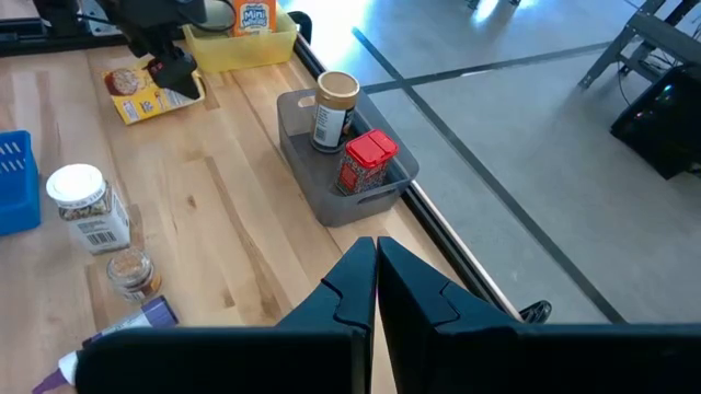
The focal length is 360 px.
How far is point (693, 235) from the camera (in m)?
1.924
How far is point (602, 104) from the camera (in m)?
2.563
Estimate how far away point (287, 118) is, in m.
0.523
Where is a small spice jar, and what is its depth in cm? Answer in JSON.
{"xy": [135, 278], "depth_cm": 34.5}
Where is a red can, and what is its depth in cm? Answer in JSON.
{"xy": [370, 151], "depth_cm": 46.3}
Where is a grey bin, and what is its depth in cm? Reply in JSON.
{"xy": [340, 209], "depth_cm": 44.7}
